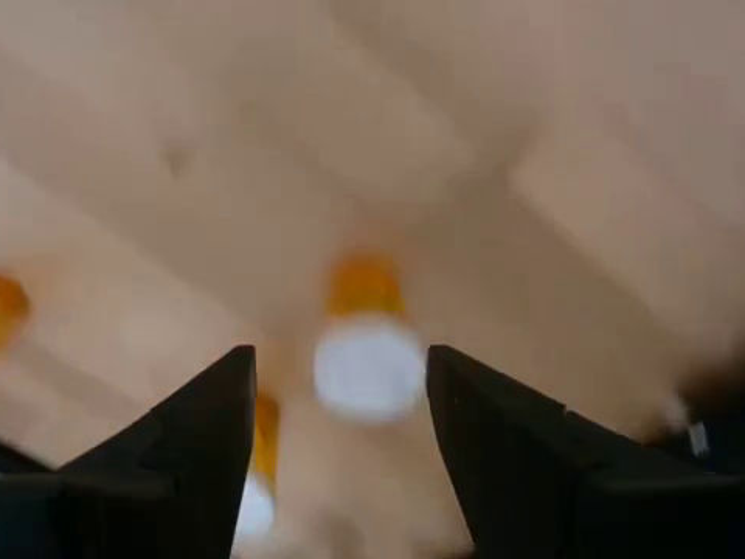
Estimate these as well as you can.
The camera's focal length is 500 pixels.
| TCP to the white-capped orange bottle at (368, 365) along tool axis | 7.3 cm |
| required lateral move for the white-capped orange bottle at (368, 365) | right |
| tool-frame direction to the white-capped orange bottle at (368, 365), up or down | down |
